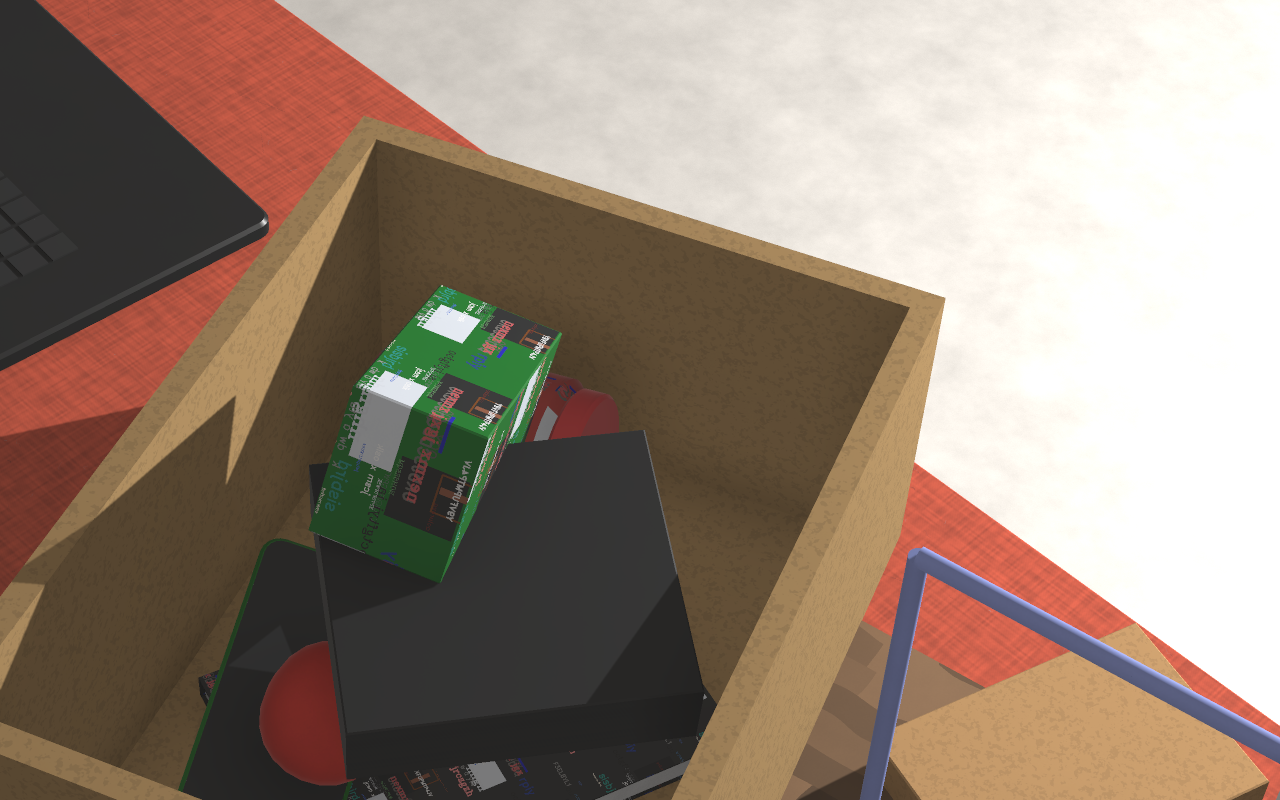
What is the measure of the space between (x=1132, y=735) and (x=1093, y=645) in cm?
45.6

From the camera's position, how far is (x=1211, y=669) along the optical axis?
215.1 cm

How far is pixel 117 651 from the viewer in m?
1.16

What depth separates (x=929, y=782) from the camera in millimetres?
1200

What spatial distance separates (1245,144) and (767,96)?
48.1 centimetres

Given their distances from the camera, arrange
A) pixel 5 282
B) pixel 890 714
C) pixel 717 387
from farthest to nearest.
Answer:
pixel 5 282 → pixel 717 387 → pixel 890 714

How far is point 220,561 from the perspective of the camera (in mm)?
1247

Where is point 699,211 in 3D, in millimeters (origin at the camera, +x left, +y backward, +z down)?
(-57, -2502, -181)

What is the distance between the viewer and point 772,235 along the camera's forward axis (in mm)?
2484

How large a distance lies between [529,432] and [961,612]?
237 mm

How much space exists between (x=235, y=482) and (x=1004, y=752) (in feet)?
1.25

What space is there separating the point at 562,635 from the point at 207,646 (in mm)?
236

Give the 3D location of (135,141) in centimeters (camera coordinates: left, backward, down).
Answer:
(28.9, -149.4, -14.8)

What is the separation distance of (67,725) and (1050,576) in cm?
49.6

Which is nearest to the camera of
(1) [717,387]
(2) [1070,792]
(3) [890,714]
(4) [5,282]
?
(3) [890,714]

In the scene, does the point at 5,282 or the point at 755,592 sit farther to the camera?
the point at 5,282

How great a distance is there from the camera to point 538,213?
4.130 ft

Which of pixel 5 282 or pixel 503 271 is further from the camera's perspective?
pixel 5 282

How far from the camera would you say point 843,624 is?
4.043 ft

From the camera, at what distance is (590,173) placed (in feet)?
8.31

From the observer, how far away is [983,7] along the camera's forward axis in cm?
274.3

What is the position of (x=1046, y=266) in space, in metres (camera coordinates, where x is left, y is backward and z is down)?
(-0.386, -2.474, -0.127)

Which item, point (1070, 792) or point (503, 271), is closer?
point (1070, 792)
